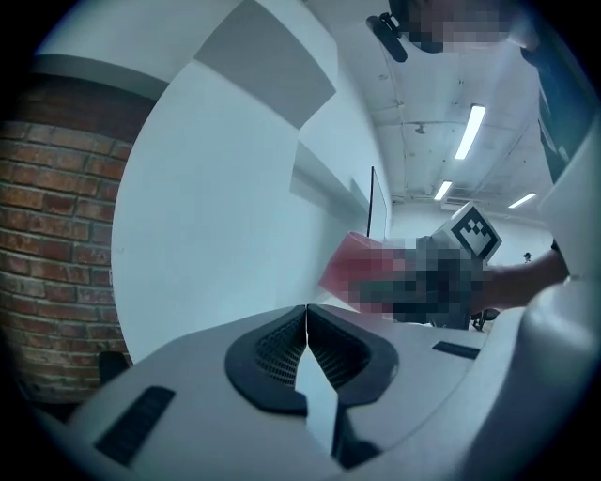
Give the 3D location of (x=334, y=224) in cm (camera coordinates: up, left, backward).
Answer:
(13.3, -28.3, -119.2)

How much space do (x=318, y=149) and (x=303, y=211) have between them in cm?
35.8

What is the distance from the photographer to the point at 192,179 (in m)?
0.233

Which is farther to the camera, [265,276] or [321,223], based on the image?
[321,223]

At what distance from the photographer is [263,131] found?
0.342m

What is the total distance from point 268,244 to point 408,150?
3618 mm

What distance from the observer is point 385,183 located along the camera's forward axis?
2966mm

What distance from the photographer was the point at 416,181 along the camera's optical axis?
347.9 cm

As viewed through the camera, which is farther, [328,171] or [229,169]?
[328,171]

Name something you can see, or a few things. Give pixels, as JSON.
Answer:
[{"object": "cloth", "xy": [349, 266]}, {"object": "brick wall", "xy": [52, 245]}]

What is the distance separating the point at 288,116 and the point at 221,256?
0.487 m

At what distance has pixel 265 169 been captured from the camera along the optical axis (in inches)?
14.57

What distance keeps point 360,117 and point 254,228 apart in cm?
175.2

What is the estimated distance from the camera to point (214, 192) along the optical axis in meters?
0.275

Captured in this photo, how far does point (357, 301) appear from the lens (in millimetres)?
169

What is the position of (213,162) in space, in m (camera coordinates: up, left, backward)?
(0.169, 0.194, -0.261)

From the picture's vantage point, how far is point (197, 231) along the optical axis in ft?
0.843

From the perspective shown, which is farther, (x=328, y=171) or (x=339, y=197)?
(x=339, y=197)
